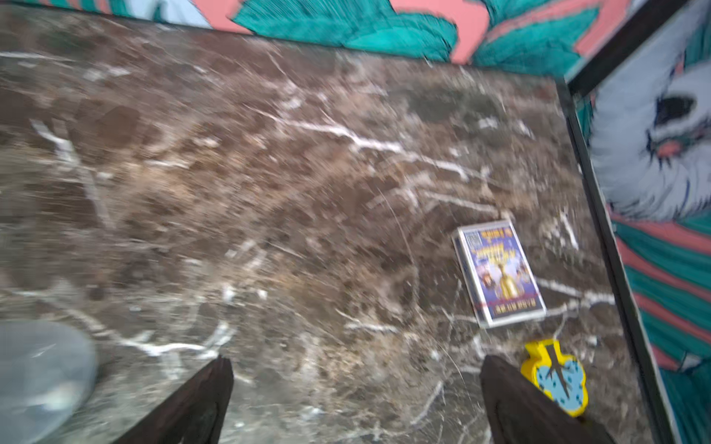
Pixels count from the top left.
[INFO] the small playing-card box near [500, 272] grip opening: 65 millimetres.
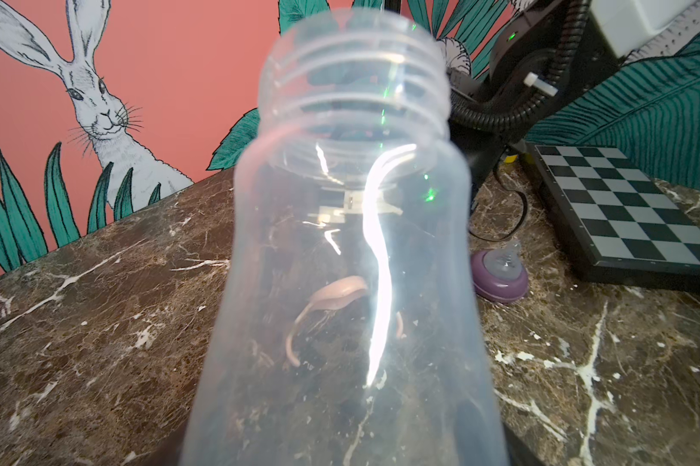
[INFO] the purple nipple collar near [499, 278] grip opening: 59 millimetres.
